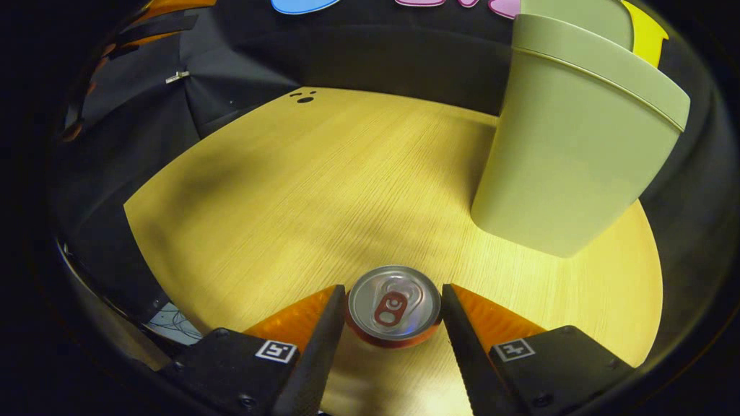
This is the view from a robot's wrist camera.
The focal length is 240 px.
(1) is the bin at (572, 152) further away than 7cm from cam
True or false?
Solution: True.
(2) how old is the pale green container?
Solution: can't tell from the photo
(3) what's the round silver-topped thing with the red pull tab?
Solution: a drink can
(4) Depth estimate for point (440, 230), please. In centimetres, please.
Solution: 28
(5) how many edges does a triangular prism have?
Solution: A triangular prism has nine edges.
(6) What's the z-distance of the pop can at (393, 305) from the camera, in centimetres?
Solution: 12
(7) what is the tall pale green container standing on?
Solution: a light wooden tabletop
